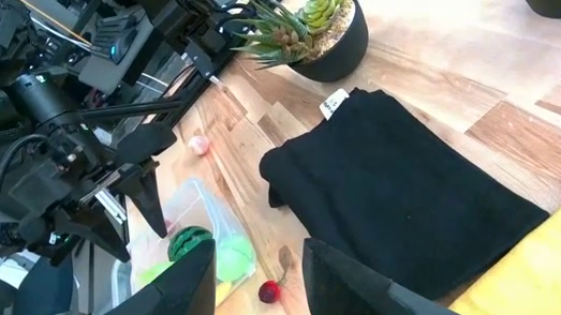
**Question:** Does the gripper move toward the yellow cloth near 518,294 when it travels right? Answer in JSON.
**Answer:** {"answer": true}

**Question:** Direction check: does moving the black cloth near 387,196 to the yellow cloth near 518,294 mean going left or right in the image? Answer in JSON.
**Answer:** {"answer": "right"}

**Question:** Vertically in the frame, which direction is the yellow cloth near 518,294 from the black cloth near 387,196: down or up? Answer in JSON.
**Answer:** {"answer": "down"}

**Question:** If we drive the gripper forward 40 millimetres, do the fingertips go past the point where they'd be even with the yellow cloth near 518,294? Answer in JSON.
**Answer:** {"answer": false}

